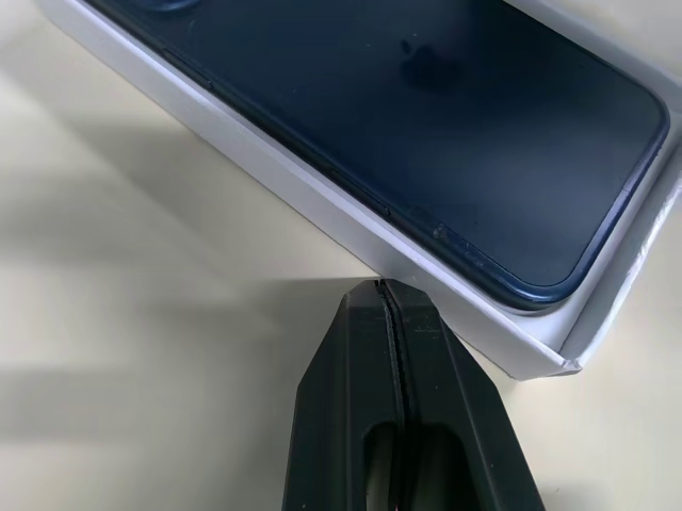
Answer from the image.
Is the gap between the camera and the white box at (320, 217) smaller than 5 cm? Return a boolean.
False
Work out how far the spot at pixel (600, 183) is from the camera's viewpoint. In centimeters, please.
10.0 cm.
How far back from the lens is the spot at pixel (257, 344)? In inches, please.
3.8 in.
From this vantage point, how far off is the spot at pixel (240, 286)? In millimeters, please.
102 mm.
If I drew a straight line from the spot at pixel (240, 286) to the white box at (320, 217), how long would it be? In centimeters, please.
2.6 cm.
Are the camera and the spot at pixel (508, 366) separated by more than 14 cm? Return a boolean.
False
